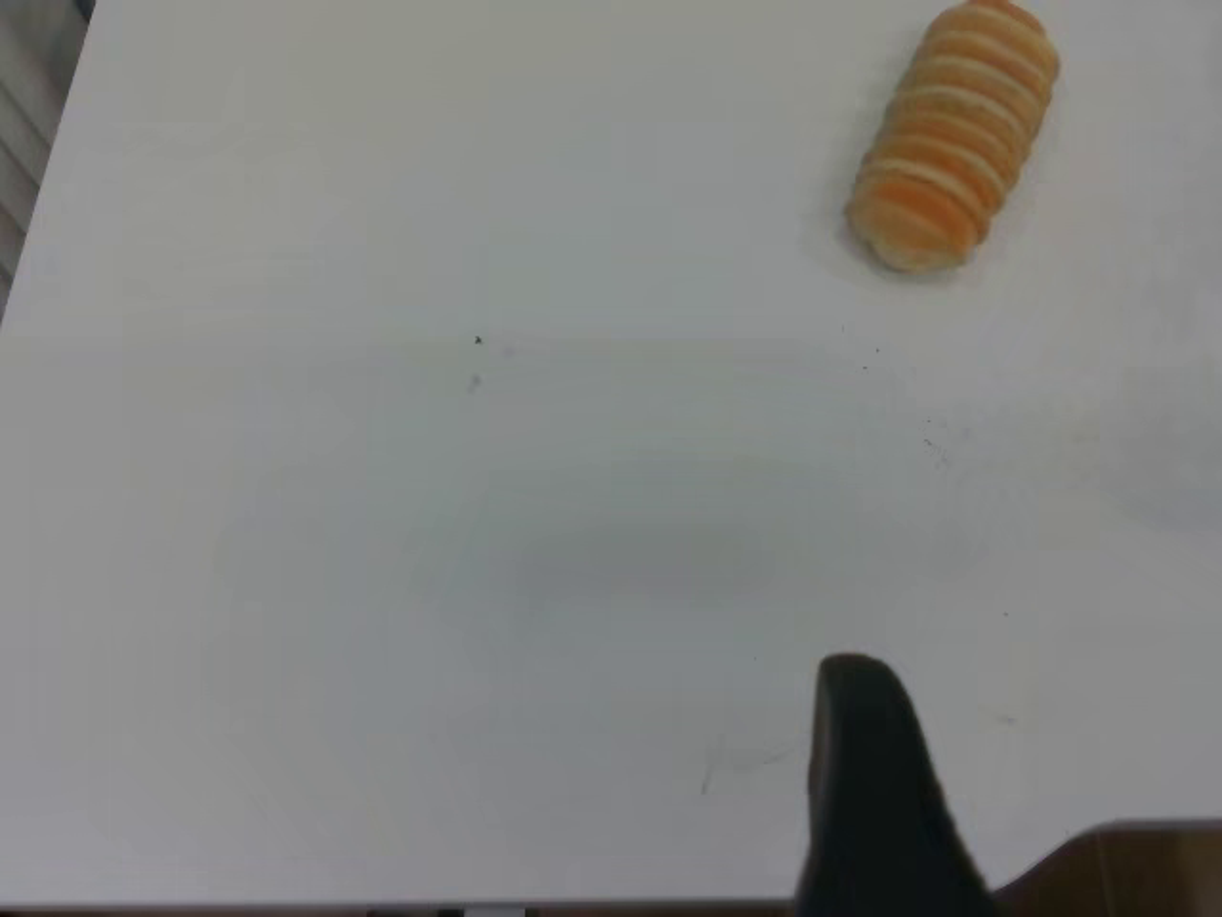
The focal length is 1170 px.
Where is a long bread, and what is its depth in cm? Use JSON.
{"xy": [953, 134], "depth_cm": 49.6}
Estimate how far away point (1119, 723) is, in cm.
42.8
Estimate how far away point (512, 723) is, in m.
0.436
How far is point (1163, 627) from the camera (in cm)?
44.3
